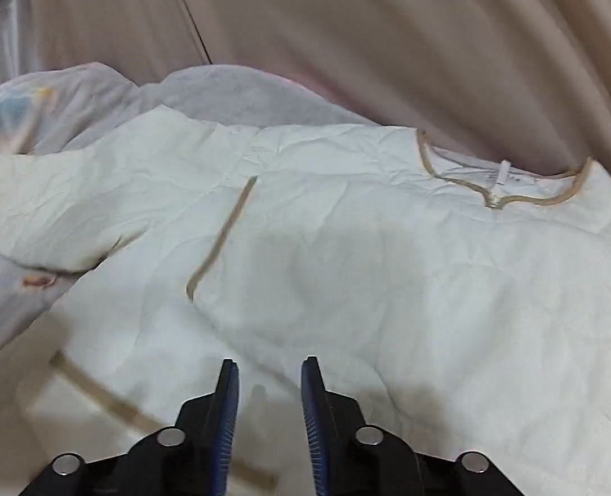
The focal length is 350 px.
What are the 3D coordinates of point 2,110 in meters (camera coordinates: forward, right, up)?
(0.380, -0.491, 0.252)

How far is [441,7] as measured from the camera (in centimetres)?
21.8

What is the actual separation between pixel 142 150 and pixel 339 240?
252 millimetres

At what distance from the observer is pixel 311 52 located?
325mm

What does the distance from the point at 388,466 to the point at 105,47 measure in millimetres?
651

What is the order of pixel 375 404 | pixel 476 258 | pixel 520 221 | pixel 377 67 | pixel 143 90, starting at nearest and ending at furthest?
1. pixel 375 404
2. pixel 476 258
3. pixel 520 221
4. pixel 377 67
5. pixel 143 90

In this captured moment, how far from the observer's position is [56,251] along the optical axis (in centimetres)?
28.7

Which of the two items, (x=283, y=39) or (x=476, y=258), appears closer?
(x=476, y=258)

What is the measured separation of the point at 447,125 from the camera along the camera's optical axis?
0.997 ft

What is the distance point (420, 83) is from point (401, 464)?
0.312m

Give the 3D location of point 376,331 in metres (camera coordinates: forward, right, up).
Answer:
(0.206, 0.044, -0.050)

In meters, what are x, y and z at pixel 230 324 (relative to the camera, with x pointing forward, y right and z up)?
(0.218, -0.048, -0.049)

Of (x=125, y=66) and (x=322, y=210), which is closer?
(x=322, y=210)

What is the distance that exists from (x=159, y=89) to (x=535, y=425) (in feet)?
1.735

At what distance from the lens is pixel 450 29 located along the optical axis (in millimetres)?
229

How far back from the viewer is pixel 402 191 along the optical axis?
294 millimetres

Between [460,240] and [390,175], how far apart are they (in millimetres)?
110

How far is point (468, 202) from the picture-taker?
283 mm

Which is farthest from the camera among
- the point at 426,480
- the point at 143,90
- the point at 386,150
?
the point at 143,90

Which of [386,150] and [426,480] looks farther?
[386,150]

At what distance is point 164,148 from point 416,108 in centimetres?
26.6

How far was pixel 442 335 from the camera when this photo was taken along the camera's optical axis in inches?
7.63

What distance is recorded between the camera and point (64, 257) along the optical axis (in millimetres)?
280
